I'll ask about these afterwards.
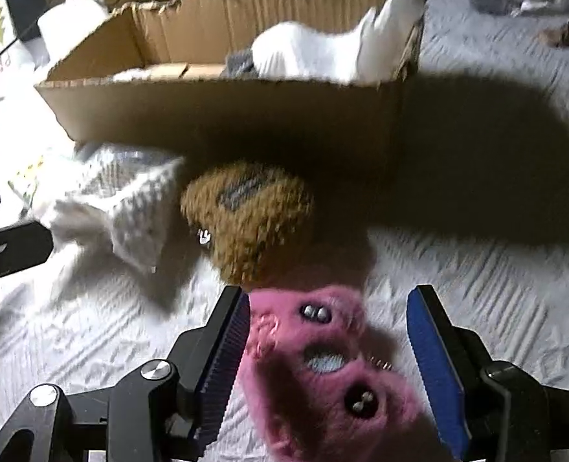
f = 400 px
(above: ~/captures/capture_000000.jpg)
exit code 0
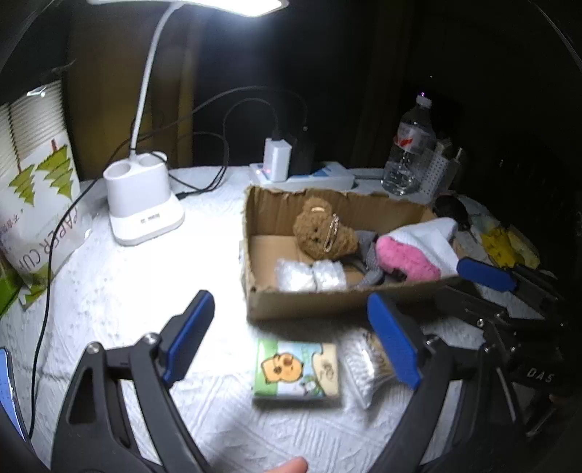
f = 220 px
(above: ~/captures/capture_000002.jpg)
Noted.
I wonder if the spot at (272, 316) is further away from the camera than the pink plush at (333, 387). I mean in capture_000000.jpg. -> yes
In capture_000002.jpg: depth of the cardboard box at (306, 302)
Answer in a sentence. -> The estimated depth of the cardboard box at (306, 302) from the camera is 6.5 in.
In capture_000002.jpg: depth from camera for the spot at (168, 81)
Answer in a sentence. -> From the lens, the spot at (168, 81) is about 12.3 in away.
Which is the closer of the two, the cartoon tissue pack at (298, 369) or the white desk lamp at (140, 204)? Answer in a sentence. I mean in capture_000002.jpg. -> Looking at the cartoon tissue pack at (298, 369) and the white desk lamp at (140, 204), the camera sits closer to the cartoon tissue pack.
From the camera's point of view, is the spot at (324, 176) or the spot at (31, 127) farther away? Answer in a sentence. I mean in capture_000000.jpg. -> Comparing how far the spot at (31, 127) and the spot at (324, 176) are from the camera, the farther is the spot at (31, 127).
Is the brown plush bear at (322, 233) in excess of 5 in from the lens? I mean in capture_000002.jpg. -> yes
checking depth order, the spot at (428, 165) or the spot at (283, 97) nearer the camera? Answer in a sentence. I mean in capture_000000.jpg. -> Of the spot at (283, 97) and the spot at (428, 165), the one nearer the lens is the spot at (283, 97).
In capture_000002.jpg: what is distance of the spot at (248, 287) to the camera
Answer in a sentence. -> The depth at the spot at (248, 287) is 5.9 in.
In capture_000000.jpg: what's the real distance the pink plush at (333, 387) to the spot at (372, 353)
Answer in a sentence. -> The Euclidean distance from the pink plush at (333, 387) to the spot at (372, 353) measures 1.6 in.
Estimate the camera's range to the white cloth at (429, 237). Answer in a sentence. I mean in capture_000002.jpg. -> The camera sees the white cloth at (429, 237) at a depth of 9.6 in.
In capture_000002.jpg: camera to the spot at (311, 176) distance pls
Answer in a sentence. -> The spot at (311, 176) sits 14.7 in from the camera.
